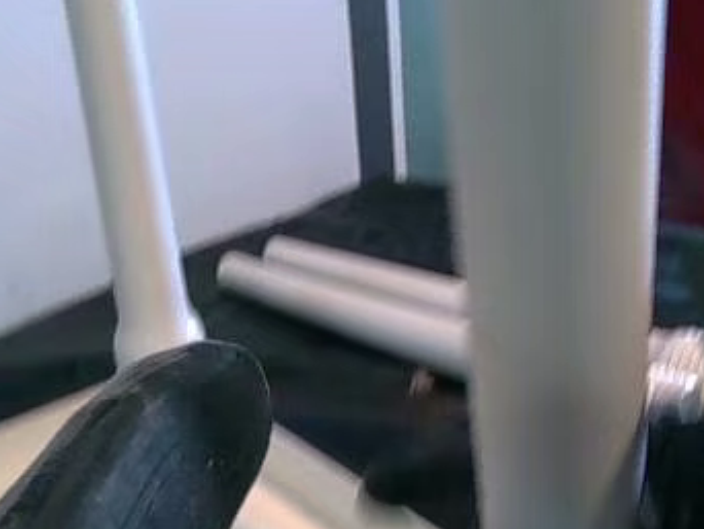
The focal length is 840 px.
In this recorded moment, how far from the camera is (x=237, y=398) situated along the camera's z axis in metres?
0.09

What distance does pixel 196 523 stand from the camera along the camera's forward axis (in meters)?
0.08

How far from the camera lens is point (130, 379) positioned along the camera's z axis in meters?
0.08

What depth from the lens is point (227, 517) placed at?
0.294 feet

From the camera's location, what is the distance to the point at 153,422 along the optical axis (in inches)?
2.99

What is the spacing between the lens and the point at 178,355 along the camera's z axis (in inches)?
3.54
